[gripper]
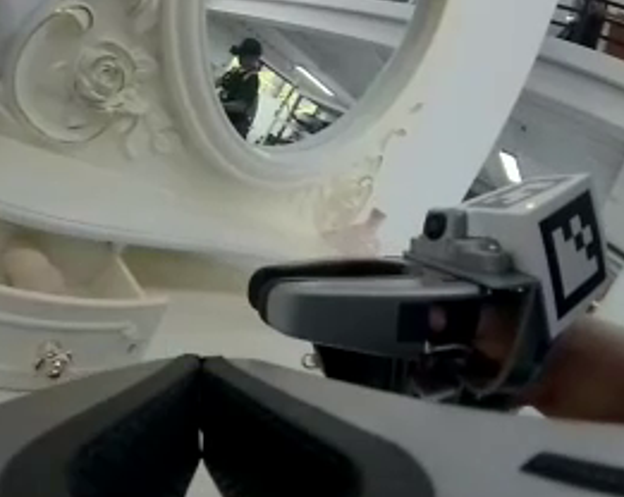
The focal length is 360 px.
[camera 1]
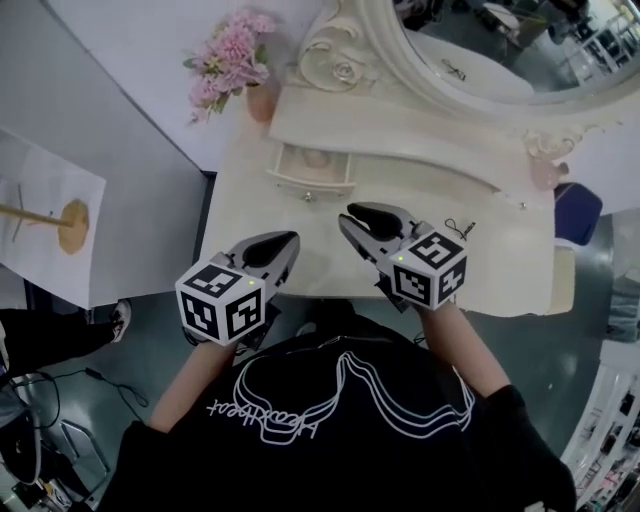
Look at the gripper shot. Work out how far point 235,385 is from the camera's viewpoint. 0.095 m
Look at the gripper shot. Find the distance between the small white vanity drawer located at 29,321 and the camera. 0.164 m
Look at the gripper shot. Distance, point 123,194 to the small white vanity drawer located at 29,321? 0.193 m
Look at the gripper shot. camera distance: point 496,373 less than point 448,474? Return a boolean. false
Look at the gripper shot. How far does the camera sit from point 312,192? 0.633 m
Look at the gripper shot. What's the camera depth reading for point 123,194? 0.325 m
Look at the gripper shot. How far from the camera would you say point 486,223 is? 0.214 m
